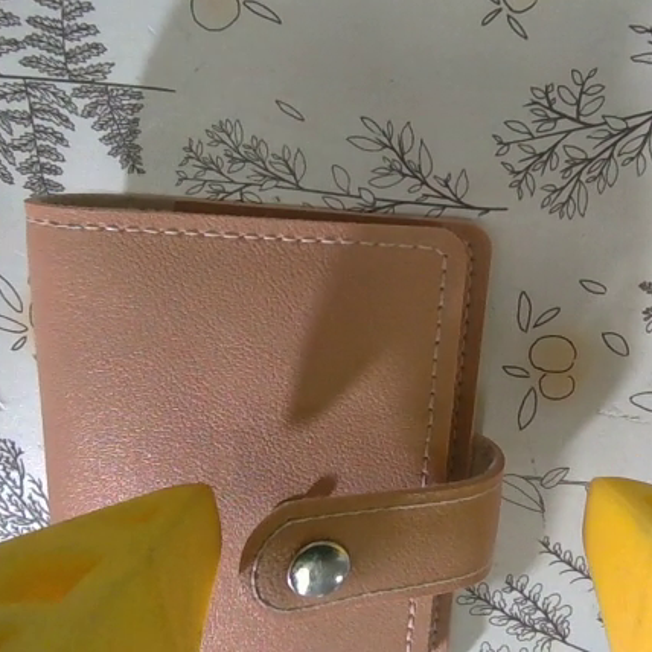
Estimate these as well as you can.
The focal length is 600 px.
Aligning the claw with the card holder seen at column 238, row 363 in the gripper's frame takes 2.6 cm left and 2.0 cm up.
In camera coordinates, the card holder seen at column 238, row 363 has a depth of 9.6 cm.
